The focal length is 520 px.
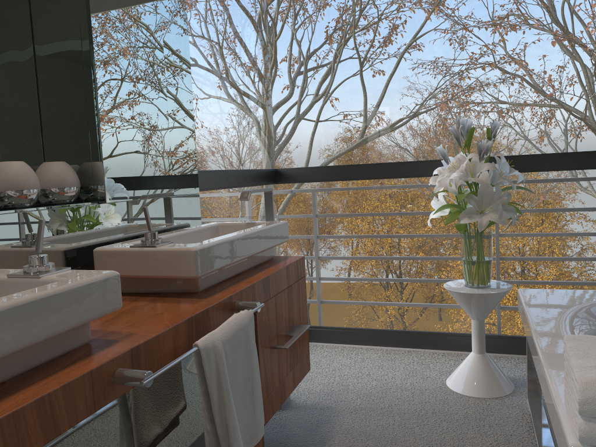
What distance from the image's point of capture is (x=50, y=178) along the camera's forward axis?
154cm

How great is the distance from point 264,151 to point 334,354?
40.4 ft

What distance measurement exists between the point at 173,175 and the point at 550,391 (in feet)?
4.89

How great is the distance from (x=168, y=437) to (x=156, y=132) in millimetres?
1101

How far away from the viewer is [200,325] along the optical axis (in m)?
1.32

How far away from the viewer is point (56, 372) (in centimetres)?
94

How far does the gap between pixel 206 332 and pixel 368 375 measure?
1508 millimetres

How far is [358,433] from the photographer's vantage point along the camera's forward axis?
2.06 m

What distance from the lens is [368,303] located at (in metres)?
7.10

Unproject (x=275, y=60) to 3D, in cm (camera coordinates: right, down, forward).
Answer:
(-63, -446, 1462)

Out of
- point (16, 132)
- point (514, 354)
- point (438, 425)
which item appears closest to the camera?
point (16, 132)

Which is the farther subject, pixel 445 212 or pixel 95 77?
pixel 445 212

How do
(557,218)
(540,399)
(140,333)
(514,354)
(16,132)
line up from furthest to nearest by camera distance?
(557,218) > (514,354) > (540,399) > (16,132) > (140,333)

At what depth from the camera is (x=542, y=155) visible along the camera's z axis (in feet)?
8.79

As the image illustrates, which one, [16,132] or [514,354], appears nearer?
[16,132]

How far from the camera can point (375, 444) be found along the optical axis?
197 cm

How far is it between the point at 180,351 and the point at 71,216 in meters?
0.59

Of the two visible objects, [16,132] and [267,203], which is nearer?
[16,132]

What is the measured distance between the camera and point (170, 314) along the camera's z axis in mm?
1307

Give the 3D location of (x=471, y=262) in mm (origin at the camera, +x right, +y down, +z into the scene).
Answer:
(789, 200, 2353)

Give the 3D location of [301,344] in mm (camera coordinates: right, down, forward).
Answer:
(15, 502, 2059)

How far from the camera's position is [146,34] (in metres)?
1.87

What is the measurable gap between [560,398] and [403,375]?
150 centimetres
